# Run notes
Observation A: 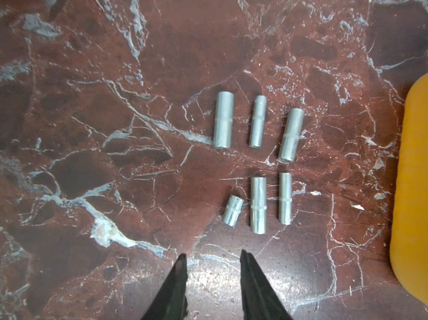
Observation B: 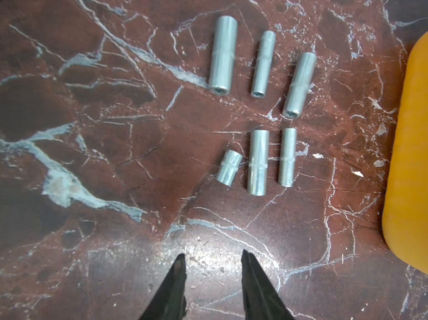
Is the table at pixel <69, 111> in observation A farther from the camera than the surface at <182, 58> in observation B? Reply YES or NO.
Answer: YES
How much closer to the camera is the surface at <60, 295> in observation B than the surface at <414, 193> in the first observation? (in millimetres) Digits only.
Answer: 39
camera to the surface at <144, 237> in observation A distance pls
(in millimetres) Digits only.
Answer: 162
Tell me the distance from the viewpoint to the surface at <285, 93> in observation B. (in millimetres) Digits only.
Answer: 155
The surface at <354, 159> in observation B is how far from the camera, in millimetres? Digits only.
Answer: 174
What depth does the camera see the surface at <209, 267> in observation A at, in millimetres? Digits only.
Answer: 167
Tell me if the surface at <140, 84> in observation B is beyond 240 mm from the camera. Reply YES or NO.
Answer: NO
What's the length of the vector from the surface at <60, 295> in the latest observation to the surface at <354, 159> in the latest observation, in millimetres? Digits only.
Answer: 261
